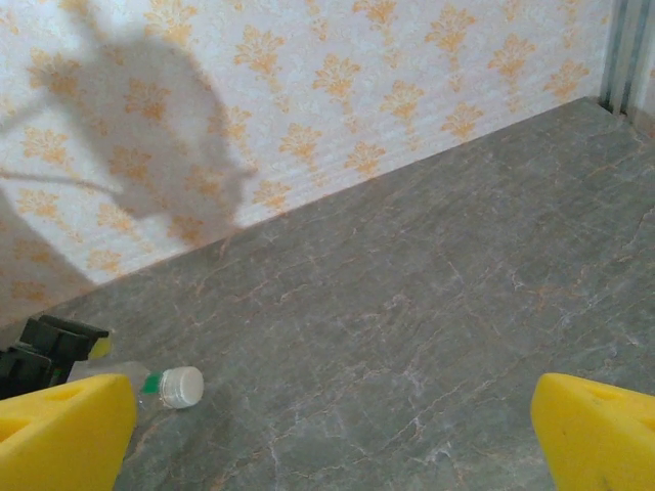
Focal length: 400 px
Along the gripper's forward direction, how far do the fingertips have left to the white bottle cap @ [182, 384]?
About 23.2 cm along the axis.

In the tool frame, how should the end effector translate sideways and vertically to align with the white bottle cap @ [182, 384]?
Move the gripper 15.2 cm to the left and 23.4 cm down.

